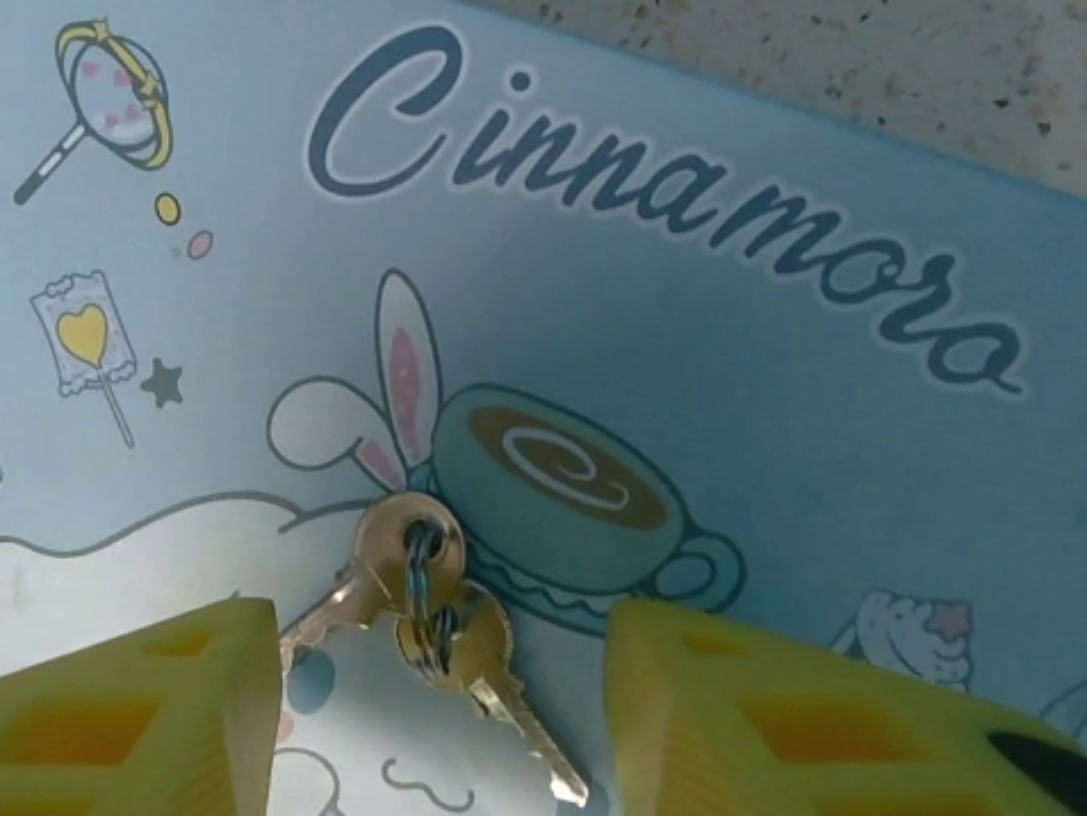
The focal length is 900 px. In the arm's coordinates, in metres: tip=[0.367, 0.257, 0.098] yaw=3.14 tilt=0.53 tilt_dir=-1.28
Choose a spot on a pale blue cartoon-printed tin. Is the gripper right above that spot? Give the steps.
Pale blue cartoon-printed tin: pixel (295, 238)
Spot straight below the gripper: (451, 619)
Offset right in the image: about -0.019 m
Offset up in the image: about 0.044 m
Image right, in the arm's axes = (cos(yaw), sin(yaw)) = (cos(3.14), sin(3.14)) = (-1.000, 0.002)
Image up, in the arm's axes = (-sin(yaw), cos(yaw)) = (-0.002, -1.000)
Move = offset right * image right + offset up * image up = -0.019 * (-1.000, 0.002) + 0.044 * (-0.002, -1.000) = (0.019, -0.044) m
Target = tip + move = (0.367, 0.257) + (0.019, -0.044) = (0.386, 0.213) m
Length of the move = sqrt(0.019^2 + (-0.044)^2) = 0.048 m
Lined up (within 0.02 m)? 0.048 >= 0.02, so no
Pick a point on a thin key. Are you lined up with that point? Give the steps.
Thin key: pixel (477, 671)
Spot straight below the gripper: (451, 619)
Offset right in the image: about 0.002 m
Offset up in the image: about -0.006 m
Image right, in the arm's axes = (cos(yaw), sin(yaw)) = (cos(3.14), sin(3.14)) = (-1.000, 0.002)
Image up, in the arm's axes = (-sin(yaw), cos(yaw)) = (-0.002, -1.000)
Move = offset right * image right + offset up * image up = 0.002 * (-1.000, 0.002) + (-0.006) * (-0.002, -1.000) = (-0.002, 0.006) m
Target = tip + move = (0.367, 0.257) + (-0.002, 0.006) = (0.365, 0.263) m
Length of the move = sqrt((-0.002)^2 + 0.006^2) = 0.006 m
Lined up (within 0.02 m)? 0.006 < 0.02, so yes
